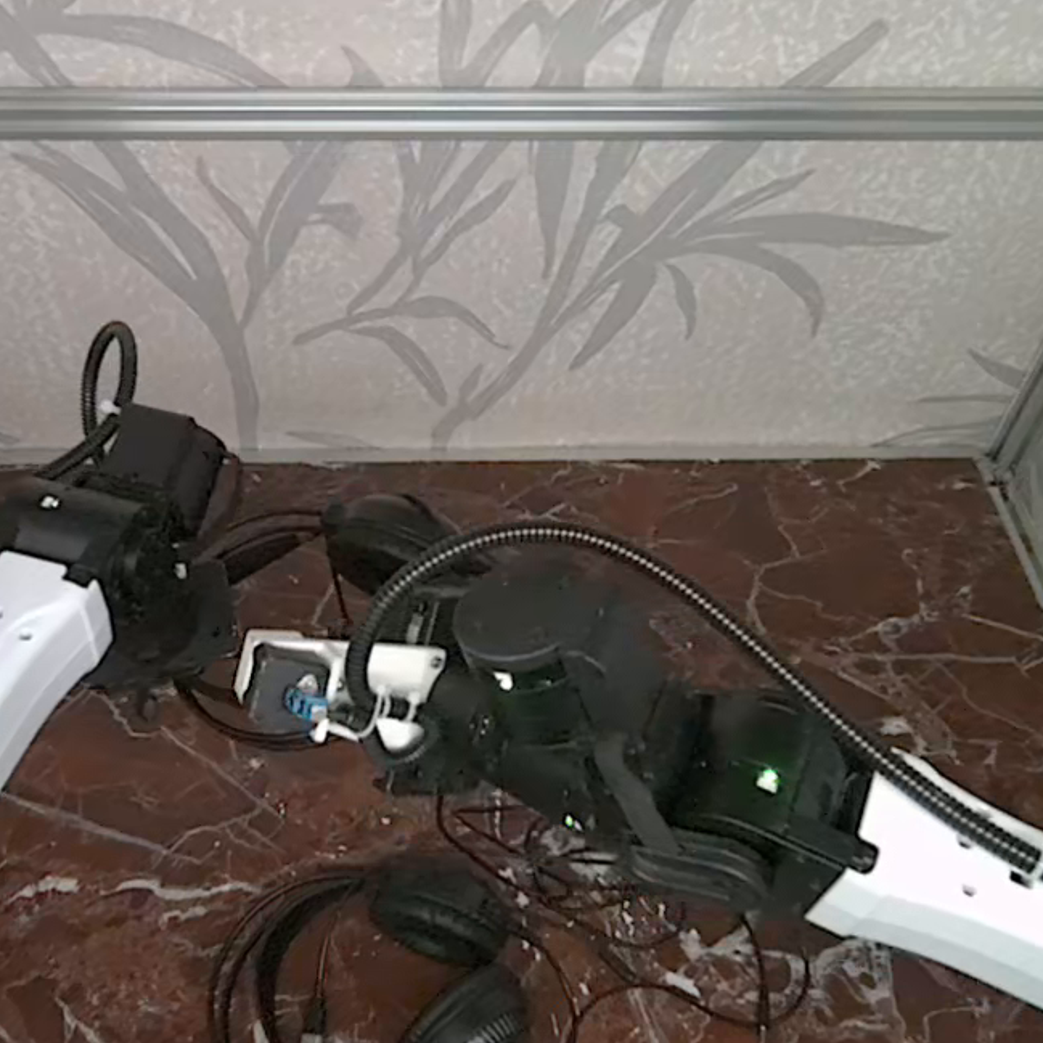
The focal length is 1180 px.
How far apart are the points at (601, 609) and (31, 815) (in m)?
0.69
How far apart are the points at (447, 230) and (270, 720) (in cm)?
69.2
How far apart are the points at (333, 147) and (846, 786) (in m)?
0.74
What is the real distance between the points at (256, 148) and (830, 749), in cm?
75.3
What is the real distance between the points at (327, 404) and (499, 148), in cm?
32.1
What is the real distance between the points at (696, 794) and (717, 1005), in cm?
50.1
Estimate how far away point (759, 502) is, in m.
1.21
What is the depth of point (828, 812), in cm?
44.3
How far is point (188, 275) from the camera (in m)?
1.11
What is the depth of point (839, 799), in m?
0.46
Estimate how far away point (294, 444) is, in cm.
127.2
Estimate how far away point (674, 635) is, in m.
1.09
